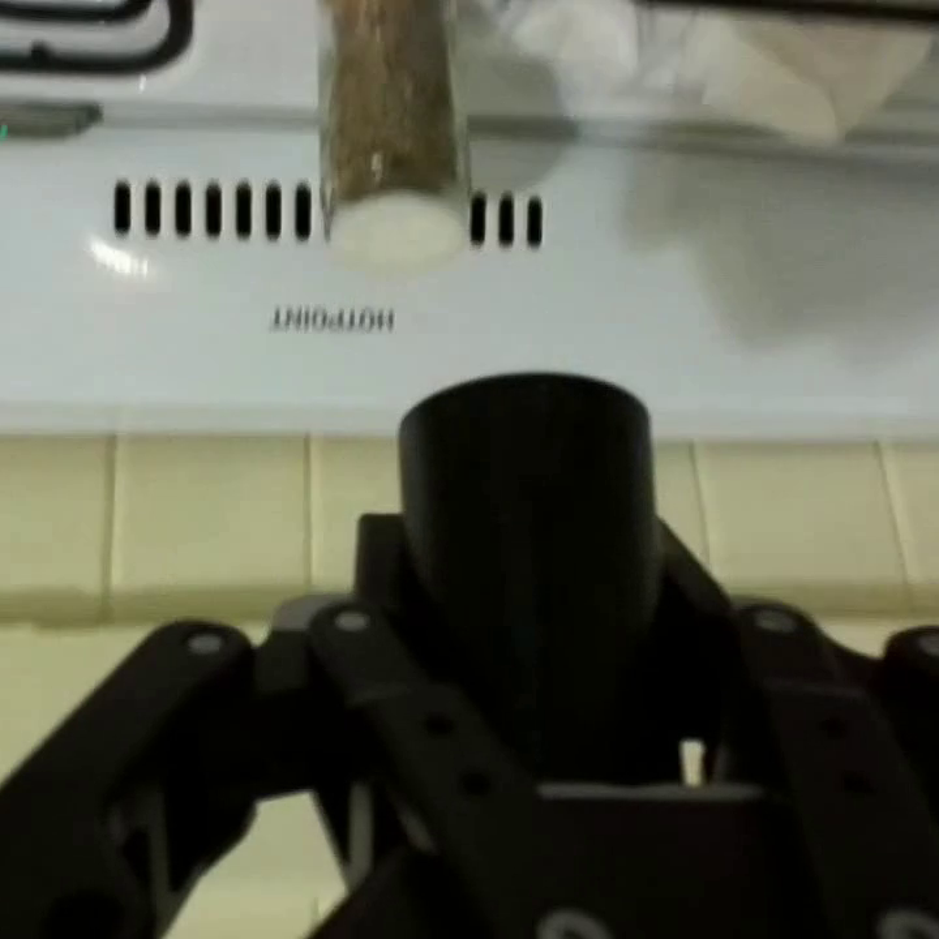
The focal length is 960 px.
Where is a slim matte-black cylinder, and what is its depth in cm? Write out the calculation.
Location: (523, 445)
Opposite edges: (421, 586), (659, 569)
Size in the image = √((659 - 421)² + (586 - 569)²) = 239 px
Physical size ≈ 3.6 cm
Distance from the camera = focal length · physical size / size in the image = 960 · 3.6 / 239 = 14.5 cm
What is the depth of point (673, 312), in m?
0.354
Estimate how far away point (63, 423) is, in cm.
35.2
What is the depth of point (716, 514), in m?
0.392
